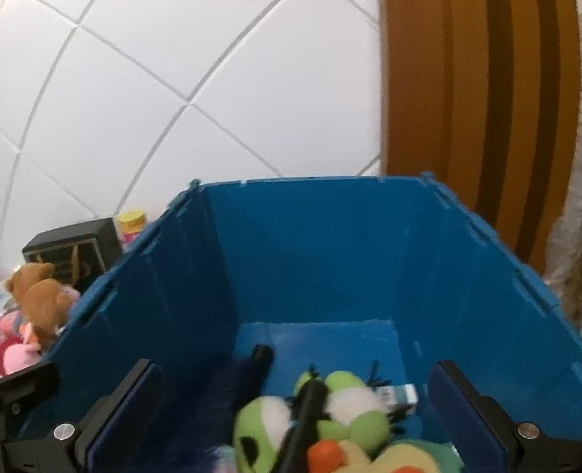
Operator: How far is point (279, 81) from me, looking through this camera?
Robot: 0.648m.
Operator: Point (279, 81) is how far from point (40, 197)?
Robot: 0.783m.
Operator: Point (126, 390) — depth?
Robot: 0.080m.
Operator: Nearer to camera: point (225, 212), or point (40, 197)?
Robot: Point (225, 212).
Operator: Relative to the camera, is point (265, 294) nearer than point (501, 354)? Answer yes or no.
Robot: No.
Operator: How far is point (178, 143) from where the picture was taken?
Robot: 0.712m.
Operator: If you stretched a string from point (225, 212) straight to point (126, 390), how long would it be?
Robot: 0.480m.
